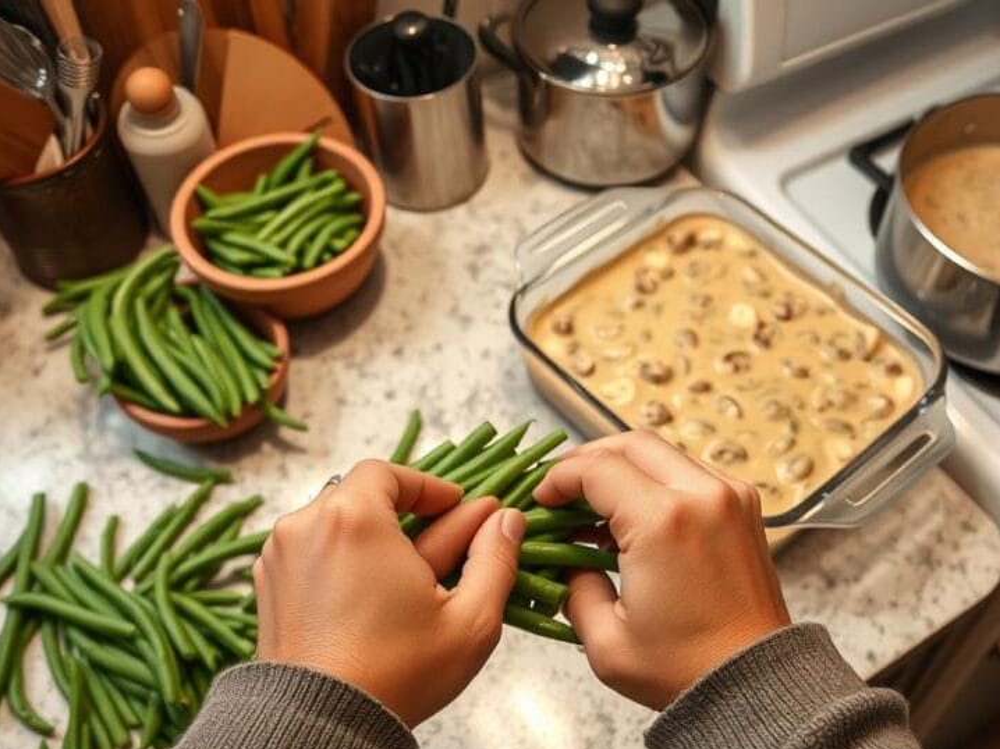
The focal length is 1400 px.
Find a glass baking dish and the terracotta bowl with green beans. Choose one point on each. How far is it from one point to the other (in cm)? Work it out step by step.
Glass baking dish: at (645, 219), depth ≈ 110.7 cm
Terracotta bowl with green beans: at (282, 222), depth ≈ 105.9 cm
Offset across the image ≈ 27.8 cm
Depth offset = 110.7 − 105.9 = 4.8 cm
Distance = √(offset across the image² + depth offset²) = √(27.8² + 4.8²) = 28.2 cm
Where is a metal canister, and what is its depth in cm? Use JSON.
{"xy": [419, 109], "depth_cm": 108.1}
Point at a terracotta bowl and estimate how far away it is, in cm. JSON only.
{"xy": [241, 178], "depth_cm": 109.5}
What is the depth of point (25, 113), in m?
1.00
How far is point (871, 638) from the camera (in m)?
0.97
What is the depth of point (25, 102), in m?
0.99
